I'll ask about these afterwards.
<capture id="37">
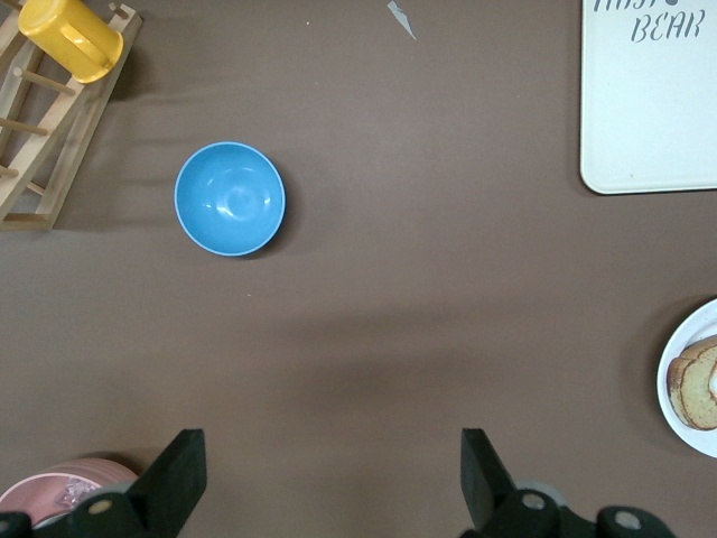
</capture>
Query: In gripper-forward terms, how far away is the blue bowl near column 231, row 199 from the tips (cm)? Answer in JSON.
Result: {"result_cm": 40.2}
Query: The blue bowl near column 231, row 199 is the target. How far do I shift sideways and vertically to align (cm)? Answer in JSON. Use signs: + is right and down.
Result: {"right_cm": -15.7, "down_cm": -12.3}
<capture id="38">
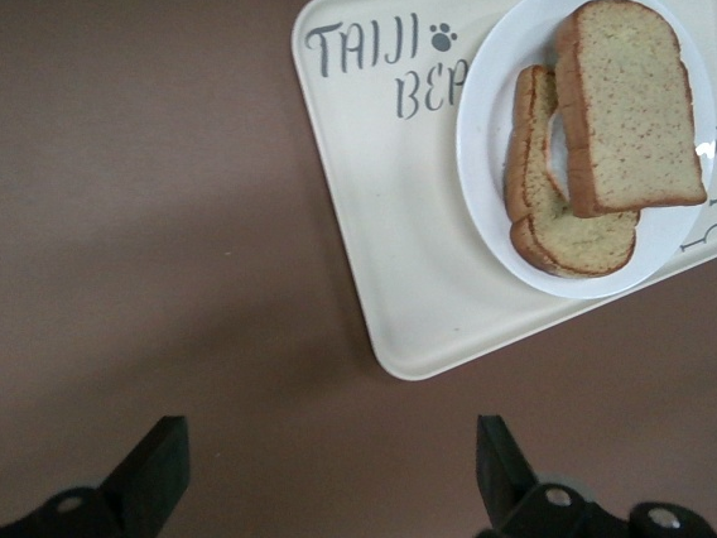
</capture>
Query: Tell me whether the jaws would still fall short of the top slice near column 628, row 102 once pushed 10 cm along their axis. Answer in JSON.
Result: {"result": true}
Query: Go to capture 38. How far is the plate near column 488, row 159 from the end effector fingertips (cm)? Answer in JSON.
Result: {"result_cm": 24.5}
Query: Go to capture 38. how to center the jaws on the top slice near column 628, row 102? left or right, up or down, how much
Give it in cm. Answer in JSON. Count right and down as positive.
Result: {"right_cm": 18.3, "down_cm": -13.8}
